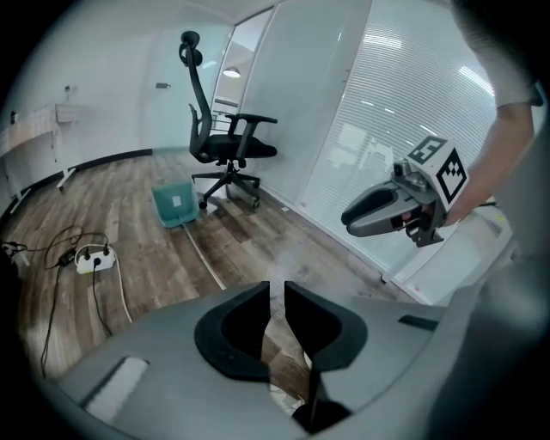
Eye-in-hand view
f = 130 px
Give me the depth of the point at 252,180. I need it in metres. 1.374 metres.
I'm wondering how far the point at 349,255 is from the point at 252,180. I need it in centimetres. 117.3 centimetres.
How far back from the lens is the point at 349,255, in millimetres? 867 millimetres.
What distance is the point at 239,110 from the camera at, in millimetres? 1250 millimetres.
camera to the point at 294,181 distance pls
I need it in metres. 1.103 metres.
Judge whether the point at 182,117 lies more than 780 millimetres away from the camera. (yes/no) Yes.
